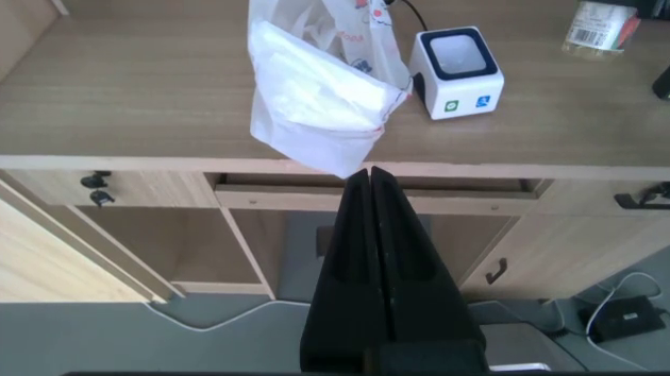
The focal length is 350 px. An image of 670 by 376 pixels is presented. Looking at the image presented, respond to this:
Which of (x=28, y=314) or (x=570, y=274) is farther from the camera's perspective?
(x=28, y=314)

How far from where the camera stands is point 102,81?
534mm

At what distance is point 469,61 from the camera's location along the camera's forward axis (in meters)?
0.48

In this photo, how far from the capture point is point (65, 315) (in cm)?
101.5

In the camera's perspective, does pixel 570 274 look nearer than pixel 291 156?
No

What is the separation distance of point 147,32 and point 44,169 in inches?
11.32

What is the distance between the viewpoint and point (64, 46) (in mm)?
584

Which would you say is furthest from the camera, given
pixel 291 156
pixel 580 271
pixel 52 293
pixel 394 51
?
pixel 52 293

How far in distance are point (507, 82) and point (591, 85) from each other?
0.407 feet

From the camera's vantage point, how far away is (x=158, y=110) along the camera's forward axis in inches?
19.66

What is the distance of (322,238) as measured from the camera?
1182 mm

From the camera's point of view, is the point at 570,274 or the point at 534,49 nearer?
the point at 534,49

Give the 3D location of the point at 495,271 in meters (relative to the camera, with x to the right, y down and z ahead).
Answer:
(0.366, 0.193, 0.793)

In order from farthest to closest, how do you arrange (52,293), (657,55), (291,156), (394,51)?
(52,293)
(657,55)
(394,51)
(291,156)

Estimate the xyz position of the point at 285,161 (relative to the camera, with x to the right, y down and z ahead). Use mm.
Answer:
(-66, -34, 453)

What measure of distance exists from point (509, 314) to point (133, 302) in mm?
1138

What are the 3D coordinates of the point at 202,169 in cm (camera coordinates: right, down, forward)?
(-17.8, -2.4, 45.8)

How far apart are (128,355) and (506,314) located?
43.35 inches

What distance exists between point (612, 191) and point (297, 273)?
2.742ft

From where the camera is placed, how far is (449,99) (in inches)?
18.43

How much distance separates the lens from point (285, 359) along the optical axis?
0.95 metres

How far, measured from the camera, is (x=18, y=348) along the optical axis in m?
0.96

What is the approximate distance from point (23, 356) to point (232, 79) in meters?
1.04
